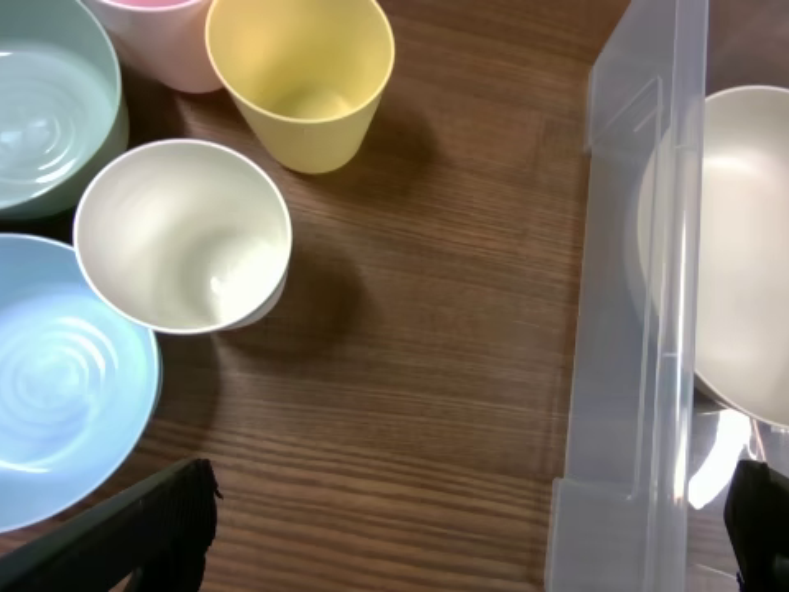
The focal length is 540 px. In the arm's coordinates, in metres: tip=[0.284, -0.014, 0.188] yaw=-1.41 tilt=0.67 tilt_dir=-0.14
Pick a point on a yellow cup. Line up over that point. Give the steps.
Yellow cup: pixel (299, 51)
Where the gripper would land: (385, 424)
Gap right in the picture ≈ -0.054 m
Gap up in the picture ≈ 0.192 m
Picture right, in the arm's axes = (cos(yaw), sin(yaw)) = (cos(-1.41), sin(-1.41)) = (0.160, -0.987)
Picture up, in the arm's axes = (-sin(yaw), cos(yaw)) = (0.987, 0.160)
Move = gap right × picture right + gap up × picture up = -0.054 × (0.160, -0.987) + 0.192 × (0.987, 0.160) = (0.181, 0.084) m
New position = tip + move = (0.284, -0.014) + (0.181, 0.084) = (0.465, 0.070) m
Distance to move = √(0.181² + 0.084²) = 0.200 m
Lined up before the move (within 0.02 m)? 0.200 ≥ 0.02, so no
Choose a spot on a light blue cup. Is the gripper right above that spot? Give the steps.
Light blue cup: pixel (51, 360)
Where the gripper would land: (385, 424)
Gap right in the picture ≈ -0.161 m
Gap up in the picture ≈ 0.030 m
Picture right, in the arm's axes = (cos(yaw), sin(yaw)) = (cos(-1.41), sin(-1.41)) = (0.160, -0.987)
Picture up, in the arm's axes = (-sin(yaw), cos(yaw)) = (0.987, 0.160)
Move = gap right × picture right + gap up × picture up = -0.161 × (0.160, -0.987) + 0.030 × (0.987, 0.160) = (0.004, 0.164) m
New position = tip + move = (0.284, -0.014) + (0.004, 0.164) = (0.288, 0.150) m
Distance to move = √(0.004² + 0.164²) = 0.164 m
Lined up (within 0.02 m)? 0.164 ≥ 0.02, so no
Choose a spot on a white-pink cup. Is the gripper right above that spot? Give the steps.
White-pink cup: pixel (153, 27)
Where the gripper would land: (385, 424)
Gap right in the picture ≈ -0.110 m
Gap up in the picture ≈ 0.169 m
Picture right, in the arm's axes = (cos(yaw), sin(yaw)) = (cos(-1.41), sin(-1.41)) = (0.160, -0.987)
Picture up, in the arm's axes = (-sin(yaw), cos(yaw)) = (0.987, 0.160)
Move = gap right × picture right + gap up × picture up = -0.110 × (0.160, -0.987) + 0.169 × (0.987, 0.160) = (0.149, 0.136) m
New position = tip + move = (0.284, -0.014) + (0.149, 0.136) = (0.433, 0.122) m
Distance to move = √(0.149² + 0.136²) = 0.202 m
Lined up (within 0.02 m)? 0.202 ≥ 0.02, so no
